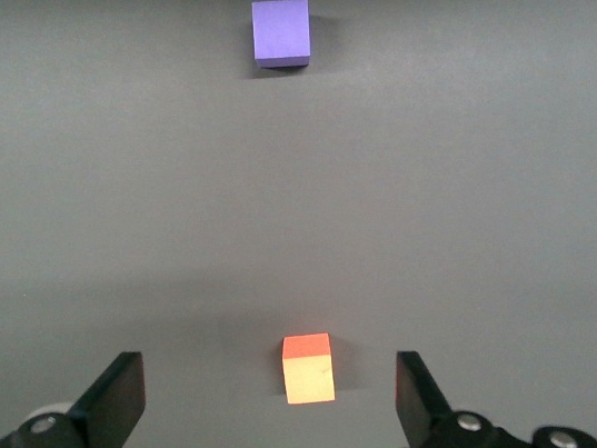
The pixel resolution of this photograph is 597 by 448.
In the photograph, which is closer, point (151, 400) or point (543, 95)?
point (543, 95)

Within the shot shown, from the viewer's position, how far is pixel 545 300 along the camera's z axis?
581 millimetres

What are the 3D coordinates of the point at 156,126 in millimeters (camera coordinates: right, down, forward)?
(-181, -124, 539)

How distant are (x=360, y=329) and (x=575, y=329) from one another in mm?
291

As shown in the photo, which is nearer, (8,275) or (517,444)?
(517,444)

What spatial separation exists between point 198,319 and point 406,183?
0.331 meters

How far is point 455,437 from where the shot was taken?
107mm

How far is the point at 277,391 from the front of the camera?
608 millimetres

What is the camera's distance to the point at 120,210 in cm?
56.0

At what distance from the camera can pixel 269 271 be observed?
1.885 feet

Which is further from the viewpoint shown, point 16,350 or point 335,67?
point 16,350

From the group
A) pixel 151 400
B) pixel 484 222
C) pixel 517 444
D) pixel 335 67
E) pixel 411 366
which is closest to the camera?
pixel 517 444

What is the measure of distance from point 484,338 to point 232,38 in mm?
514

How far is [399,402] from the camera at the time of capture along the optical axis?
15.4 centimetres

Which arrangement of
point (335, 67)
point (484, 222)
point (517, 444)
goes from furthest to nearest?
point (484, 222), point (335, 67), point (517, 444)

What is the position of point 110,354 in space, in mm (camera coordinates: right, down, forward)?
(-263, 182, 598)

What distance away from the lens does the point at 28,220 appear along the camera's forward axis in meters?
0.562

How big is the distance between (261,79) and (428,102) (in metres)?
0.209

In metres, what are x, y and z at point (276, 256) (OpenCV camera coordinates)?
(-0.030, 0.042, 0.571)

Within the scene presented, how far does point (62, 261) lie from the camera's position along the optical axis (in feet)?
1.879

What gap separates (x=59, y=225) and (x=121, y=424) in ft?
1.660

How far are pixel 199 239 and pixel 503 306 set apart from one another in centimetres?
41.6

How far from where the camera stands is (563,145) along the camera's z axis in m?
0.543
